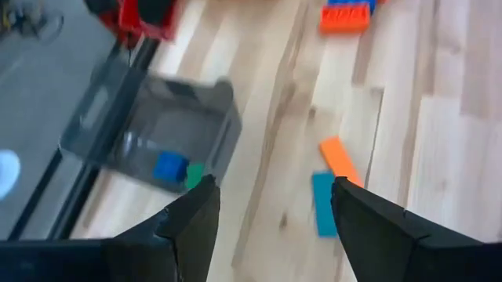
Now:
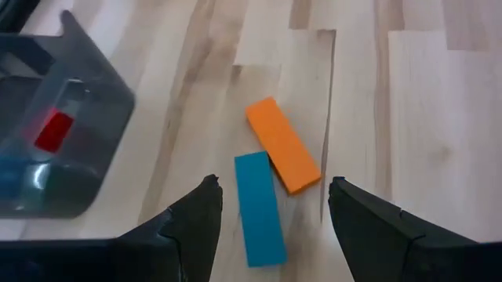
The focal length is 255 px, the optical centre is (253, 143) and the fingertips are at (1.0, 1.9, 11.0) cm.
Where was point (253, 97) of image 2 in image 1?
[324, 133]
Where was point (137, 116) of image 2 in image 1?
[243, 135]
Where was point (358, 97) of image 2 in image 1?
[393, 142]
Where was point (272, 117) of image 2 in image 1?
[337, 149]
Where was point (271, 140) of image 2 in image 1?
[336, 165]
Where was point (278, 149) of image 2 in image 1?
[340, 171]
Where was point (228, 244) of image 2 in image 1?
[305, 222]
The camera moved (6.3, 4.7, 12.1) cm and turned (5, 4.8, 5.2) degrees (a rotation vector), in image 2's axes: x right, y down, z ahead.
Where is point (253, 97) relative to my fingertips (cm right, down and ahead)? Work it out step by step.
Match in image 1: (324, 133)
Lens distortion: small
Corrected for the turn = (324, 133) rotated by (-5, -4.8, -5.2) degrees = (301, 150)
Parallax in y = 150 - 97 = 53 px
Pixels from centre = 150 - 143 = 7 px
Depth = (focal length · move down - pixels from centre · move ahead) / parallax = (255 · 4.7 - 7 · 12.1) / 53 = (1198.5 - 84.7) / 53 = 1113.8 / 53 = 21.0 cm
Right of the camera = (x - centre x) · depth / focal length = (253 - 253) · 21.0 / 255 = 0.0 cm
Down from the camera = (y - centre y) · depth / focal length = (97 - 143) · 21.0 / 255 = -3.8 cm
Offset = (right, down, depth) - fingertips = (0.0, -3.8, 21.0) - (1.0, 1.9, 11.0) = (-1.0, -5.7, 10.0) cm
Between the fingers? no
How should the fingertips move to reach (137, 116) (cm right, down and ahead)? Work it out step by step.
Match in image 1: (243, 135)
Lens distortion: small
Corrected for the turn = (243, 135) rotated by (-5, -4.8, -5.2) degrees = (222, 159)
Parallax in x = 222 - 137 = 85 px
Pixels from centre = 222 - 253 = -31 px
Depth = (focal length · move right - pixels from centre · move ahead) / parallax = (255 · 6.3 - (-31) · 12.1) / 85 = (1606.5 - (-375.1)) / 85 = 1981.6 / 85 = 23.3 cm
Right of the camera = (x - centre x) · depth / focal length = (137 - 253) · 23.3 / 255 = -10.6 cm
Down from the camera = (y - centre y) · depth / focal length = (116 - 143) · 23.3 / 255 = -2.5 cm
Offset = (right, down, depth) - fingertips = (-10.6, -2.5, 23.3) - (1.0, 1.9, 11.0) = (-11.6, -4.4, 12.3) cm
Between the fingers? no
